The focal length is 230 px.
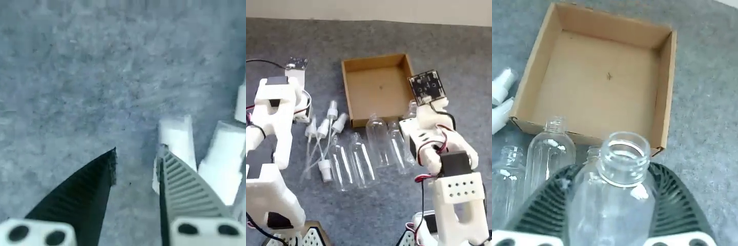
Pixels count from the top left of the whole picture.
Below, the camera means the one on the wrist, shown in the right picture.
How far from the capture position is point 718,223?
244mm

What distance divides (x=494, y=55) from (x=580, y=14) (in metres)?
0.116

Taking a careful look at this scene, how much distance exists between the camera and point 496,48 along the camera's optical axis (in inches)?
11.44

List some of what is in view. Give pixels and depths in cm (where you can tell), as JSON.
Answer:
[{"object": "cardboard box", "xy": [536, 77], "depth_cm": 25.7}, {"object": "clear bottle", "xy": [616, 196]}]

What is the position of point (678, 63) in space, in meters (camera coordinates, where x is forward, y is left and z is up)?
(0.314, -0.087, 0.081)

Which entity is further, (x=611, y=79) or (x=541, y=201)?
(x=611, y=79)

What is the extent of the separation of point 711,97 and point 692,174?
0.107m

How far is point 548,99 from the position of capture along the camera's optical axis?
0.896ft

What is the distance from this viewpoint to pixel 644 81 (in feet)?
0.971

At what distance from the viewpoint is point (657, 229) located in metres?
0.081

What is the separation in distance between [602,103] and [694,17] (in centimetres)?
20.5

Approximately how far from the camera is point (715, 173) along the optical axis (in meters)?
0.263

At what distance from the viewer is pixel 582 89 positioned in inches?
11.13

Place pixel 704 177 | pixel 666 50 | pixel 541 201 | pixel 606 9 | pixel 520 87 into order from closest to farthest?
pixel 541 201 < pixel 520 87 < pixel 704 177 < pixel 666 50 < pixel 606 9

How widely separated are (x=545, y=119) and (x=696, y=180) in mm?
184

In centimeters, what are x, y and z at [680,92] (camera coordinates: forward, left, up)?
(29.8, -8.5, 4.0)

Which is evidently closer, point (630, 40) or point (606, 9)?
point (630, 40)

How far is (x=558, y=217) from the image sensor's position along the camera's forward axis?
0.289ft
